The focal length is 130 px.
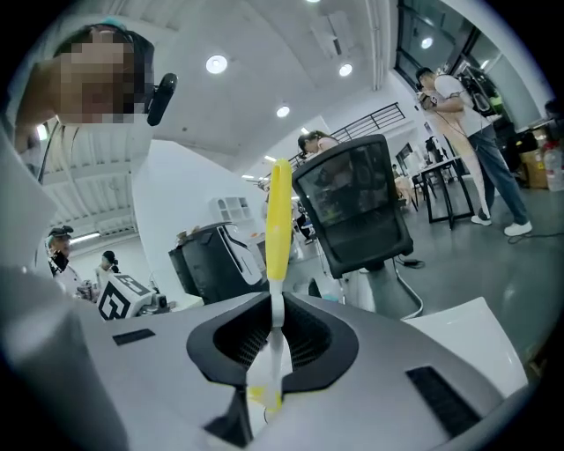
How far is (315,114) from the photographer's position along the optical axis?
16.563ft

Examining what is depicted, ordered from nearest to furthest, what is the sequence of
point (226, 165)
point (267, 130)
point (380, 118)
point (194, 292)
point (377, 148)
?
point (377, 148)
point (194, 292)
point (380, 118)
point (267, 130)
point (226, 165)

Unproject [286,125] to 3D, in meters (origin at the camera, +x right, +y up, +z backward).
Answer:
(0.352, 4.796, -5.448)

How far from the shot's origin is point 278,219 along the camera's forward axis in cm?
9.1

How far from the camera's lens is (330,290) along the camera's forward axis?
1.224 metres

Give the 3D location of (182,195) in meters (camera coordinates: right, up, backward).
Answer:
(-1.894, 0.605, -2.264)

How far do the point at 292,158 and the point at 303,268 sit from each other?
18.129 ft

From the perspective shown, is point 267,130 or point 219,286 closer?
point 219,286

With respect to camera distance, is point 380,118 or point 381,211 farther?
point 380,118

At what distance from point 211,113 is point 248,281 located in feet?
18.998

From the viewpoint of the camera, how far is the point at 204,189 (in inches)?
109.04

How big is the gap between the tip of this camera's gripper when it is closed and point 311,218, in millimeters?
621

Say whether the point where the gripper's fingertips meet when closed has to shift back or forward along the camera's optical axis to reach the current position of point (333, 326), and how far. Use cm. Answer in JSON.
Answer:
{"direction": "back", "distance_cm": 5.0}

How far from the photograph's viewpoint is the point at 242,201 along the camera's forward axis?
3.503 meters

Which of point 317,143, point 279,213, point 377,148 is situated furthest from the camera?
point 317,143

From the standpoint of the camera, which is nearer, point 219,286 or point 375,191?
point 375,191

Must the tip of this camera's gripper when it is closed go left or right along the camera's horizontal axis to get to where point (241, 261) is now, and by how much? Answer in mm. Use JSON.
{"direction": "left", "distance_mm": 422}

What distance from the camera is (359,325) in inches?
2.16

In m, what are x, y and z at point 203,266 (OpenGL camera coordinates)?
(-0.756, -0.394, -1.196)

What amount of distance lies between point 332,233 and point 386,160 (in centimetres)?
44.4

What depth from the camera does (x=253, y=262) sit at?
1.627 metres

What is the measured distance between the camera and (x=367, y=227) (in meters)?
0.615

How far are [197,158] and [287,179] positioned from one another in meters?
3.867

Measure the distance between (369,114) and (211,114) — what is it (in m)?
6.250

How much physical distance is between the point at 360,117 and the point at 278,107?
347.8cm

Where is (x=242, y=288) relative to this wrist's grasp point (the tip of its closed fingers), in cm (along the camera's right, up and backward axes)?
(-39.0, -61.8, -124.4)

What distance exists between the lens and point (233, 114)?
13.867ft
